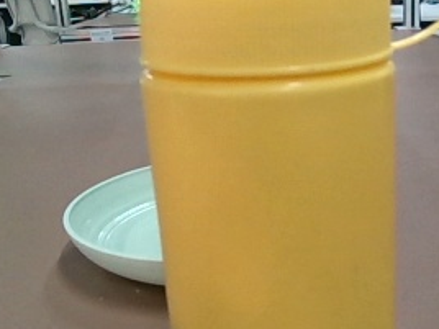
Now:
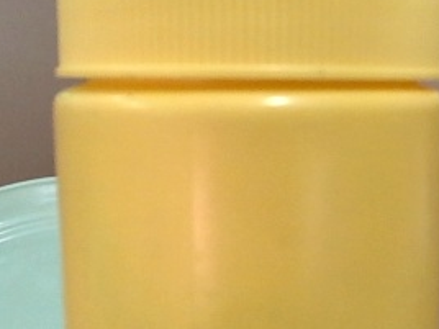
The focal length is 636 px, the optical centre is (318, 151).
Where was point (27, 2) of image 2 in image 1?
[107, 114]
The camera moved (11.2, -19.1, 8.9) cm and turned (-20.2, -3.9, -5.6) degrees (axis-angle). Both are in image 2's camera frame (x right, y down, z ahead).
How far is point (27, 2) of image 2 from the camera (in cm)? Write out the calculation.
Match in image 1: (107, 114)
Lens distortion: small
With the camera's turn undone = (107, 114) rotated by (20.2, 3.9, 5.6) degrees = (154, -143)
Shift in y = -143 − 2 = -145 px
Pixels from centre = -143 − 151 = -294 px
Depth = (focal length × move down − pixels from centre × move ahead) ÷ shift = (636 × (-19.1) − (-294) × 8.9) ÷ (-145) = (-12147.6 − (-2616.6)) ÷ (-145) = -9531 ÷ (-145) = 65.7 cm
